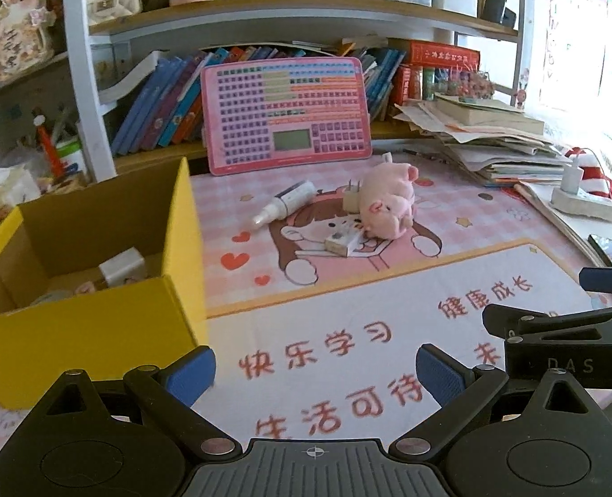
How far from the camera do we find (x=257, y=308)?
324 mm

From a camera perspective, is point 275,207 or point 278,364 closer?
point 278,364

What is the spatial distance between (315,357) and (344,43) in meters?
0.700

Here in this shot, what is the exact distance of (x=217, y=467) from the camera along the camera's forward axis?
5.1cm

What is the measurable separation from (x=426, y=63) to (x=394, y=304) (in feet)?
2.170

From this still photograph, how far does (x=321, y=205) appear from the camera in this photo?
49.4cm

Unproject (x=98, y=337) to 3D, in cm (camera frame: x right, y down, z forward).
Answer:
(-14.1, 5.8, 18.8)

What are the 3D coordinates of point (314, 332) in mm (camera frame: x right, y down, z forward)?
(8, 76, 298)

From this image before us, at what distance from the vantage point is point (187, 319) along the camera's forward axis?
0.676ft

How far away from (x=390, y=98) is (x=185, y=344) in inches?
27.84

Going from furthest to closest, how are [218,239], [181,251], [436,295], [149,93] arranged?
[149,93] > [218,239] > [436,295] > [181,251]

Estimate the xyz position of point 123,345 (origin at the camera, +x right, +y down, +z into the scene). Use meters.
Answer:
(-0.127, 0.065, 0.199)

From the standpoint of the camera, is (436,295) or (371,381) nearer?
(371,381)

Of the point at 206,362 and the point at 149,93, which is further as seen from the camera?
the point at 149,93

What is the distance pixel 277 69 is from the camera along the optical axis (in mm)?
580

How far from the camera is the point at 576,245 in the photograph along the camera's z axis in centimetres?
39.6

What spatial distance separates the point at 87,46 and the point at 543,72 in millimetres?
1446

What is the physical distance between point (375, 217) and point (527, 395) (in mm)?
329

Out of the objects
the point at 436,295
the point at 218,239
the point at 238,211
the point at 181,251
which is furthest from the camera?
the point at 238,211

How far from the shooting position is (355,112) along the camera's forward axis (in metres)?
0.628

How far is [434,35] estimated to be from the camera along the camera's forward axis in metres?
0.803

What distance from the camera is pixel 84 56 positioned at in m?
0.422

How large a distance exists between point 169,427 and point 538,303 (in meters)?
0.389
